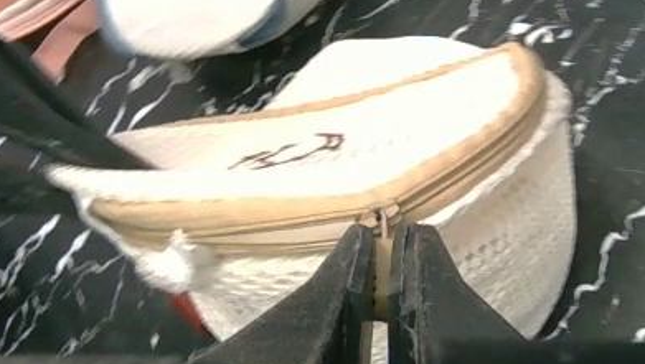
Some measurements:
Operator: Depth check: which is nearer the camera, the spot at [398, 231] or the spot at [477, 331]?
Robot: The spot at [477, 331].
Operator: How much is the distance from the spot at [581, 318] to the spot at [20, 35], in inches? A rough figure will do.
Robot: 17 in.
Operator: Farther one, the spot at [581, 318] or the spot at [20, 35]?
Robot: The spot at [20, 35].
Operator: What distance separates the spot at [630, 266] from the camera, in inches? A rough figure will do.
Robot: 11 in.
Operator: Camera-to-spot at [370, 58] range, in inches? A rough figure will do.
Robot: 11 in.
Operator: Taking depth into account, what's the distance between the spot at [370, 58] and the spot at [630, 266], in inches? A rough figure will do.
Robot: 5 in.
